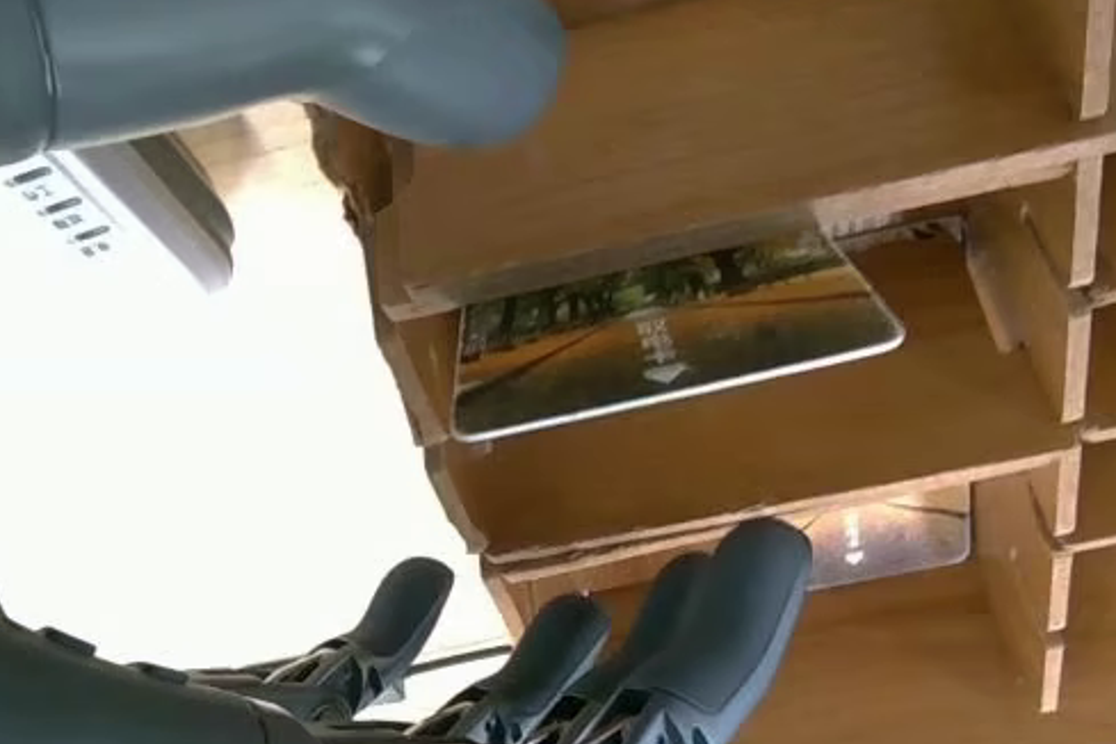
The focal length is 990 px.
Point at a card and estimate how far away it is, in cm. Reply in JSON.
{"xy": [740, 316], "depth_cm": 13.0}
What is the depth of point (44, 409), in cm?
30.0
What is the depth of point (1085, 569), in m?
0.24
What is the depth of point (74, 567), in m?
0.39
